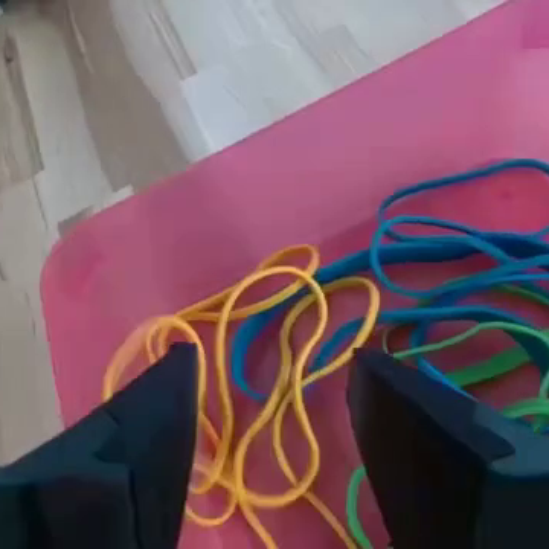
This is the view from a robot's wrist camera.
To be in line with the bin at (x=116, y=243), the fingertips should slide 2.0 inches left.
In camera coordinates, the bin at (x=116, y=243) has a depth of 6.9 inches.
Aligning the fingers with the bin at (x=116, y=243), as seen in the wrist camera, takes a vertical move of 0.2 inches up.
